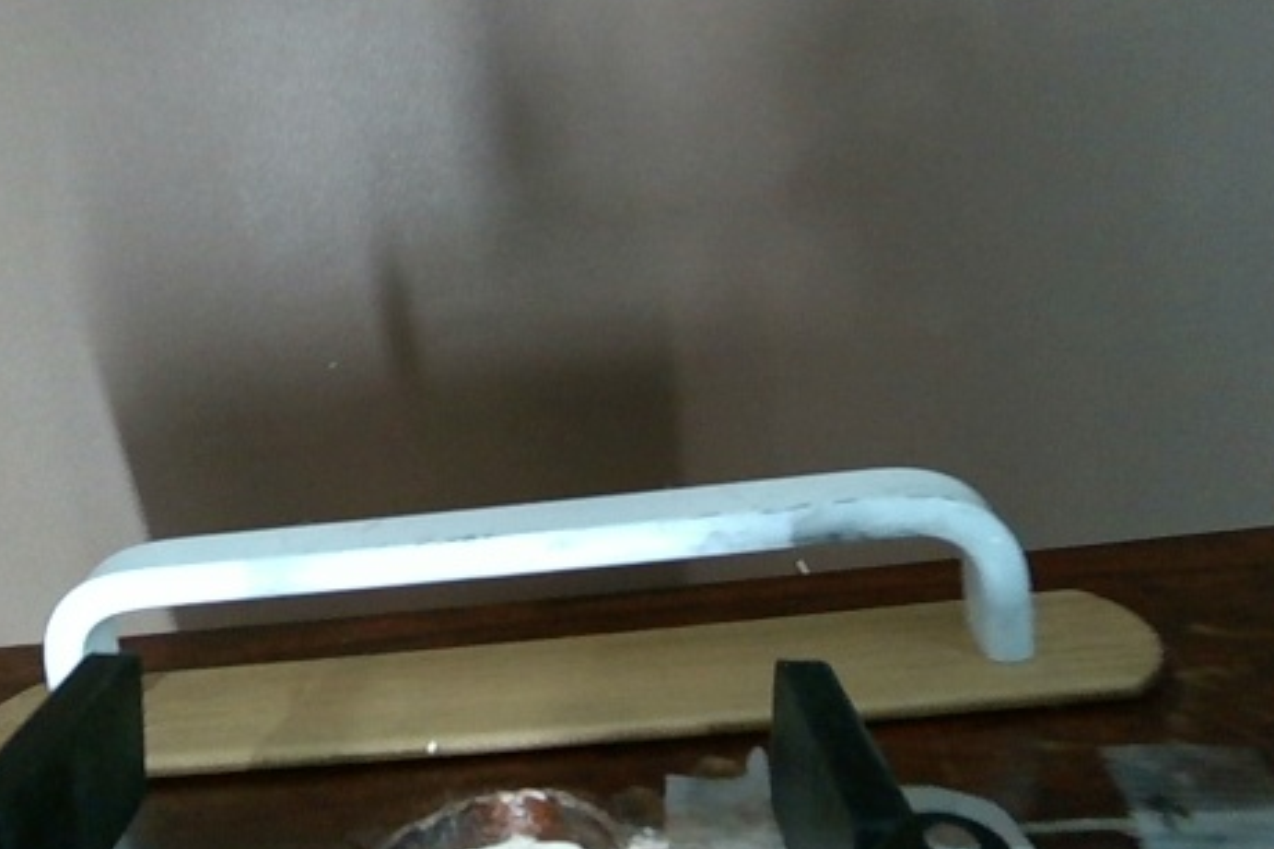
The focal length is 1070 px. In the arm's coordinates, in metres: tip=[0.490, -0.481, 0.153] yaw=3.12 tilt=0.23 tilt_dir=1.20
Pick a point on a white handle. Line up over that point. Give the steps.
White handle: at (551, 548)
Going straight down, the gripper lands at: (534, 328)
Offset right in the picture ≈ 0.014 m
Offset up in the picture ≈ 0.014 m, ignoring height (the point only appears below the landing spot because of the viewpoint)
Picture right, in the arm's axes = (cos(yaw), sin(yaw)) = (cos(3.12), sin(3.12)) = (-1.000, 0.022)
Picture up, in the arm's axes = (-sin(yaw), cos(yaw)) = (-0.022, -1.000)
Move = offset right × picture right + offset up × picture up = 0.014 × (-1.000, 0.022) + 0.014 × (-0.022, -1.000) = (-0.014, -0.014) m
Goal = tip + move = (0.490, -0.481) + (-0.014, -0.014) = (0.476, -0.495) m
Length of the move = √((-0.014)² + (-0.014)²) = 0.01980 m
Lined up to begin with (within 0.02 m)? 0.01980 < 0.02, so yes
